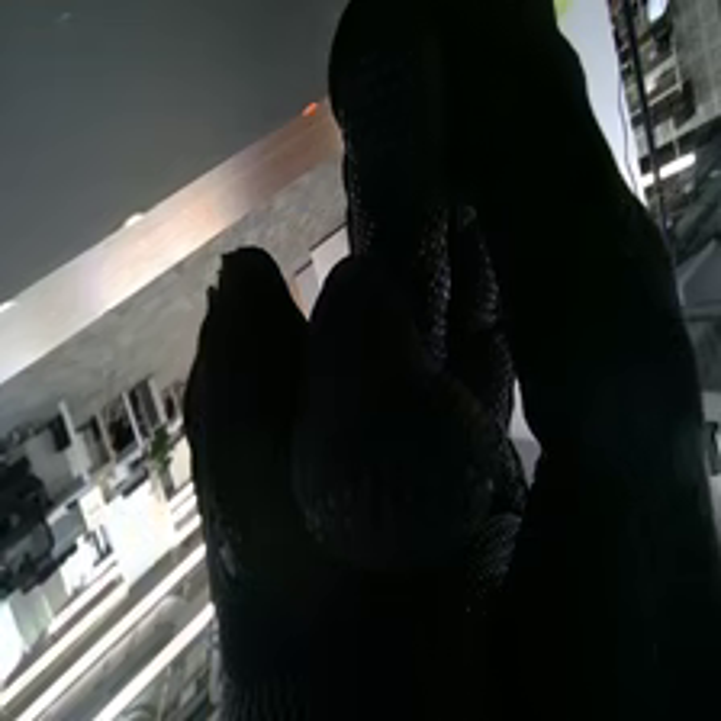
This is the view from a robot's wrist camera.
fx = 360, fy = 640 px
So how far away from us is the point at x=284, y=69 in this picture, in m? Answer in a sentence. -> Relative to the camera, the point at x=284, y=69 sits at a depth of 0.254 m.
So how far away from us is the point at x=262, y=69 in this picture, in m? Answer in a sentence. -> Relative to the camera, the point at x=262, y=69 sits at a depth of 0.237 m.
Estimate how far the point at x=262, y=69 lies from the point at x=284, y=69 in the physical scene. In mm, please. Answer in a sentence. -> The direct distance between the point at x=284, y=69 and the point at x=262, y=69 works out to 22 mm.
